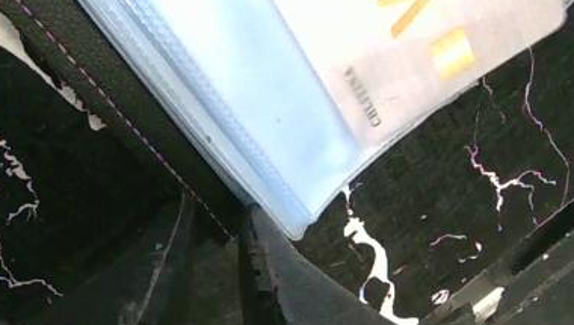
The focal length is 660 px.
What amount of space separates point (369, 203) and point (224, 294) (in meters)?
0.045

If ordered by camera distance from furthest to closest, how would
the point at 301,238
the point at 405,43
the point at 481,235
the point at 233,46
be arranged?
the point at 481,235 → the point at 301,238 → the point at 405,43 → the point at 233,46

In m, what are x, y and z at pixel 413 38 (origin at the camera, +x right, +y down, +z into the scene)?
(0.027, -0.027, 0.144)

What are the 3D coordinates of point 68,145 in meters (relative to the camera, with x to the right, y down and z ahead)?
(-0.044, -0.003, 0.128)

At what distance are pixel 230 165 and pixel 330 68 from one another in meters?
0.029

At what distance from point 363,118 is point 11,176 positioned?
76 millimetres

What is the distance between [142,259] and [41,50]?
0.135 feet

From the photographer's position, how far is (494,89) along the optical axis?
0.584 feet

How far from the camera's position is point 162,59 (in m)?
0.118

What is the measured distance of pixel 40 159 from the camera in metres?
0.126

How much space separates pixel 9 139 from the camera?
12.1 centimetres

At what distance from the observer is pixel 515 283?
237 millimetres

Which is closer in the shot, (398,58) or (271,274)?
(271,274)

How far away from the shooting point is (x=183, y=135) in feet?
0.436

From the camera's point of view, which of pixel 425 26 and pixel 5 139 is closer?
pixel 5 139

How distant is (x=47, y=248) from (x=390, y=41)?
8.6 cm

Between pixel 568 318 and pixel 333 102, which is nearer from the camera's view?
pixel 333 102

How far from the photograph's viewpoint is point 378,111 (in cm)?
14.9

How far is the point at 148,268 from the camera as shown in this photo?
4.00 inches

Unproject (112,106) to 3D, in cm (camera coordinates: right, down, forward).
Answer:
(-3.4, -1.1, 12.2)

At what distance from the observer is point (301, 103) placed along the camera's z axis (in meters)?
0.138

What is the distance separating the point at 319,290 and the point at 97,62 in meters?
0.057

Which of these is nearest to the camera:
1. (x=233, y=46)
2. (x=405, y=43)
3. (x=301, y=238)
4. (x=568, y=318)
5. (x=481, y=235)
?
(x=233, y=46)
